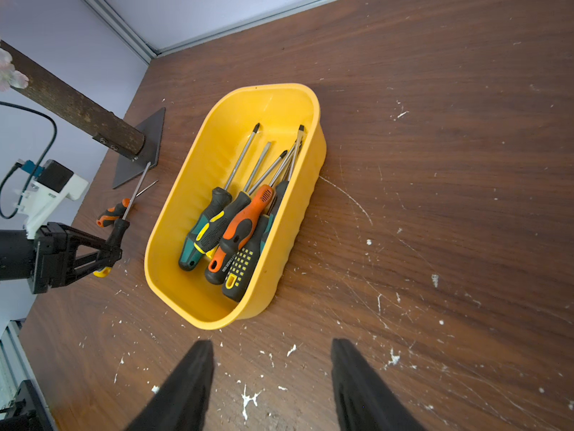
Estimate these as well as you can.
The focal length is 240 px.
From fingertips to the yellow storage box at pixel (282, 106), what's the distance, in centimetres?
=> 26.5 centimetres
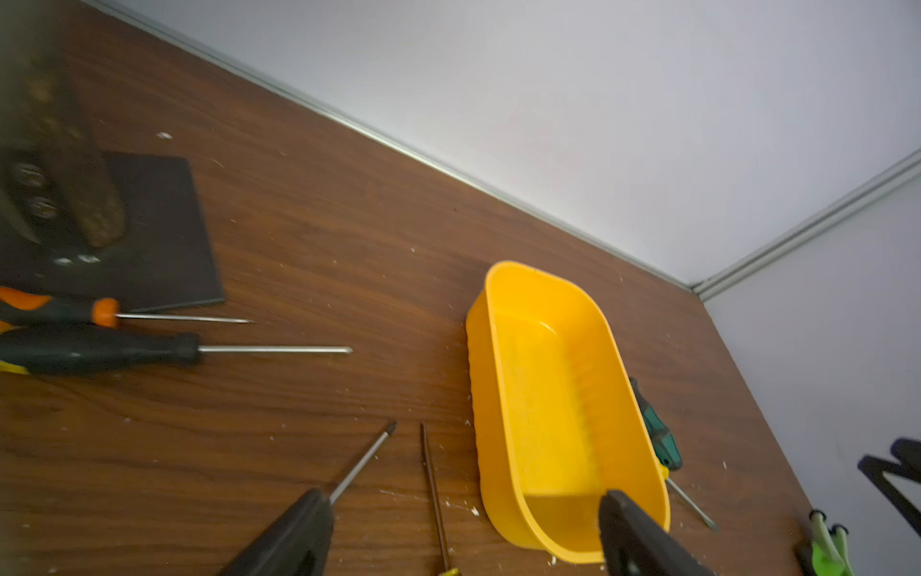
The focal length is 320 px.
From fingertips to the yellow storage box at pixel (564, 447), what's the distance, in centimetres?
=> 26.9 centimetres
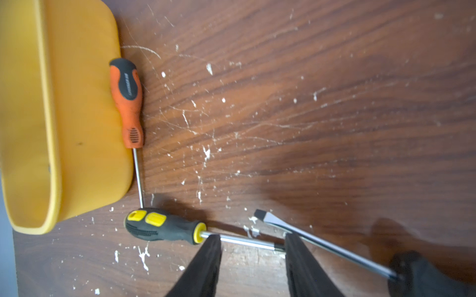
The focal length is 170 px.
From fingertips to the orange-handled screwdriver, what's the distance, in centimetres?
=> 17.3 centimetres
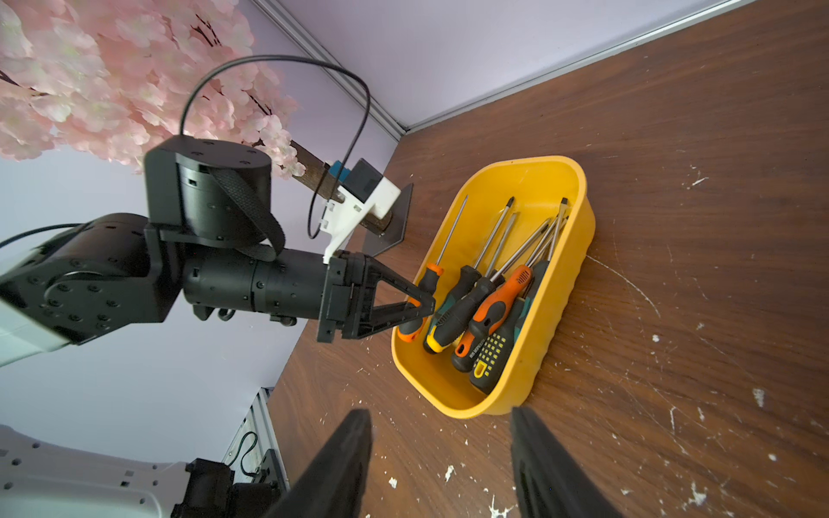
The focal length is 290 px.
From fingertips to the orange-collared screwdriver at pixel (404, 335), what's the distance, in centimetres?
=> 24.4 centimetres
